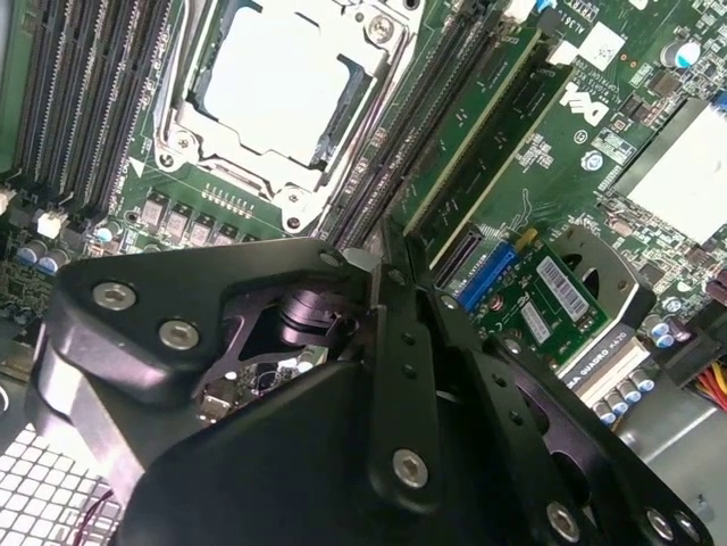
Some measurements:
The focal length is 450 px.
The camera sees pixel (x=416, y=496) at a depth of 6 centimetres.
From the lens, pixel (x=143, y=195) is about 19 centimetres away.
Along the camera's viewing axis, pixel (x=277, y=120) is 17 centimetres out.
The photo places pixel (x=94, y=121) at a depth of 17 centimetres.
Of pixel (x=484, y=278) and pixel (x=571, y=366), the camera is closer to pixel (x=571, y=366).
